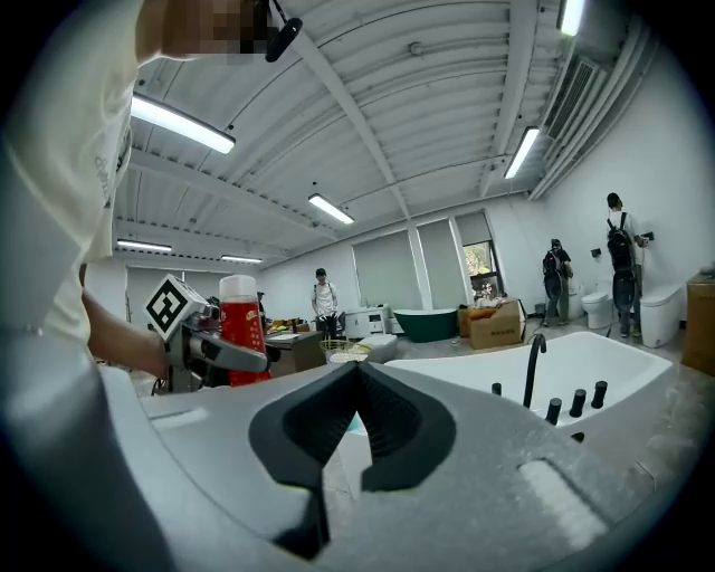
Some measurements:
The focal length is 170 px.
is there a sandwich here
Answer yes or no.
No.
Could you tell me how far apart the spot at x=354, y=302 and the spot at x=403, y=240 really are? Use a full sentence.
From the spot at x=354, y=302 to the spot at x=403, y=240 it is 1.90 metres.
